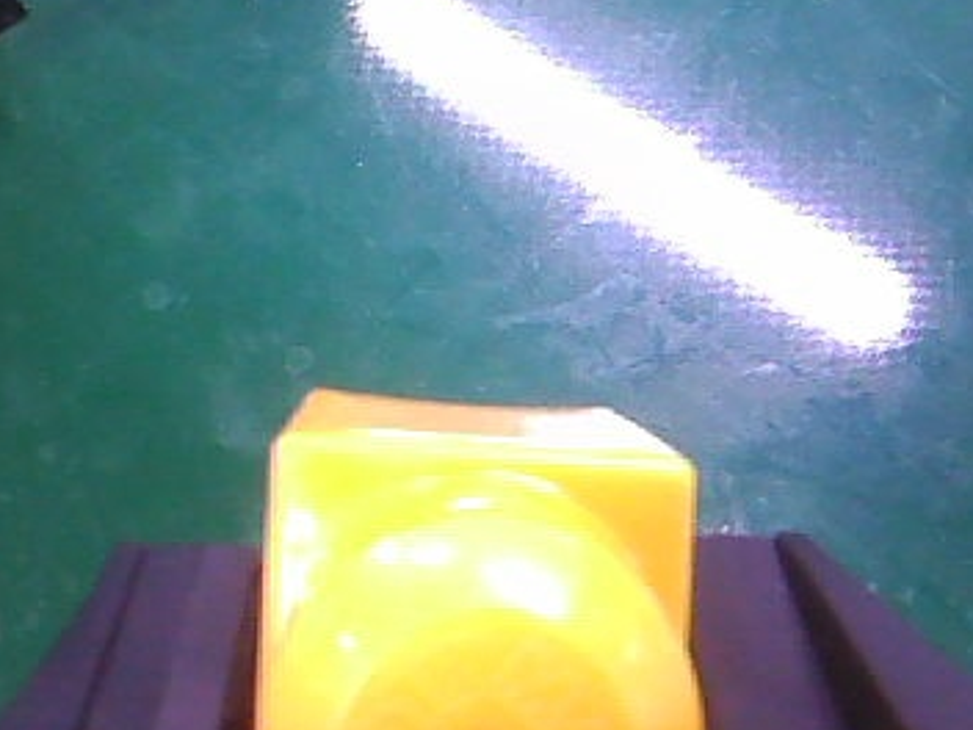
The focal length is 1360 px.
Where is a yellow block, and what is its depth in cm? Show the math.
Position in the image: (479, 728)
Edge pixels: (257, 685), (699, 702)
Apparent size = √((699 − 257)² + (702 − 685)²) = 442 px
Physical size ≈ 2.8 cm
Distance from the camera = focal length × physical size ÷ apparent size = 1360 × 2.8 ÷ 442 = 8.6 cm
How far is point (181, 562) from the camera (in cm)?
10.3
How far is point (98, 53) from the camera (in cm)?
39.5
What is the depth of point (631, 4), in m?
0.424
